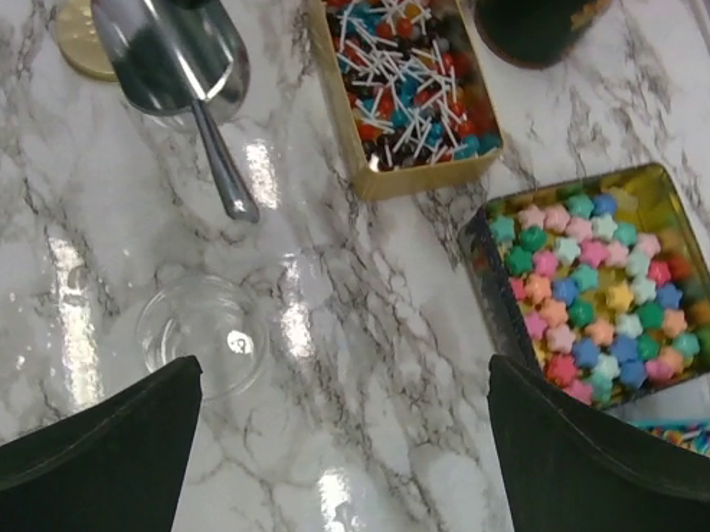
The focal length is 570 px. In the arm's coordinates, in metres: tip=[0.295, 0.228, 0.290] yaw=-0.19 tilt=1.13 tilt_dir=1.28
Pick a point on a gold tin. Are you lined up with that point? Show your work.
Gold tin: at (376, 185)
Spot straight below the gripper: (280, 417)
Error right in the image ~ 0.067 m
Error up in the image ~ 0.173 m
Image right, in the arm's axes = (cos(yaw), sin(yaw)) = (cos(-0.19), sin(-0.19)) = (0.982, -0.189)
Image up, in the arm's axes = (-sin(yaw), cos(yaw)) = (0.189, 0.982)
Move = error right * image right + error up * image up = 0.067 * (0.982, -0.189) + 0.173 * (0.189, 0.982) = (0.098, 0.157) m
New position = tip + move = (0.295, 0.228) + (0.098, 0.157) = (0.393, 0.385) m
Length of the move = sqrt(0.098**2 + 0.157**2) = 0.185 m
Lined up (within 0.02 m)? 0.185 >= 0.02, so no
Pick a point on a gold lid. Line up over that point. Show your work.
Gold lid: at (75, 32)
Spot straight below the gripper: (280, 417)
Error right in the image ~ -0.168 m
Error up in the image ~ 0.295 m
Image right, in the arm's axes = (cos(yaw), sin(yaw)) = (cos(-0.19), sin(-0.19)) = (0.982, -0.189)
Image up, in the arm's axes = (-sin(yaw), cos(yaw)) = (0.189, 0.982)
Move = error right * image right + error up * image up = -0.168 * (0.982, -0.189) + 0.295 * (0.189, 0.982) = (-0.109, 0.321) m
New position = tip + move = (0.295, 0.228) + (-0.109, 0.321) = (0.186, 0.549) m
Length of the move = sqrt((-0.109)**2 + 0.321**2) = 0.339 m
Lined up before moving (within 0.02 m)? 0.339 >= 0.02, so no
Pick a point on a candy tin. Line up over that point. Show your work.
Candy tin: at (411, 108)
Spot straight below the gripper: (280, 417)
Error right in the image ~ 0.099 m
Error up in the image ~ 0.246 m
Image right, in the arm's axes = (cos(yaw), sin(yaw)) = (cos(-0.19), sin(-0.19)) = (0.982, -0.189)
Image up, in the arm's axes = (-sin(yaw), cos(yaw)) = (0.189, 0.982)
Move = error right * image right + error up * image up = 0.099 * (0.982, -0.189) + 0.246 * (0.189, 0.982) = (0.144, 0.223) m
New position = tip + move = (0.295, 0.228) + (0.144, 0.223) = (0.439, 0.451) m
Length of the move = sqrt(0.144**2 + 0.223**2) = 0.265 m
Lined up before moving (within 0.02 m)? 0.265 >= 0.02, so no
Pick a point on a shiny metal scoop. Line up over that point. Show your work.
Shiny metal scoop: at (180, 61)
Spot straight below the gripper: (280, 417)
Error right in the image ~ -0.060 m
Error up in the image ~ 0.150 m
Image right, in the arm's axes = (cos(yaw), sin(yaw)) = (cos(-0.19), sin(-0.19)) = (0.982, -0.189)
Image up, in the arm's axes = (-sin(yaw), cos(yaw)) = (0.189, 0.982)
Move = error right * image right + error up * image up = -0.060 * (0.982, -0.189) + 0.150 * (0.189, 0.982) = (-0.031, 0.159) m
New position = tip + move = (0.295, 0.228) + (-0.031, 0.159) = (0.264, 0.387) m
Length of the move = sqrt((-0.031)**2 + 0.159**2) = 0.162 m
Lined up before moving (within 0.02 m)? 0.162 >= 0.02, so no
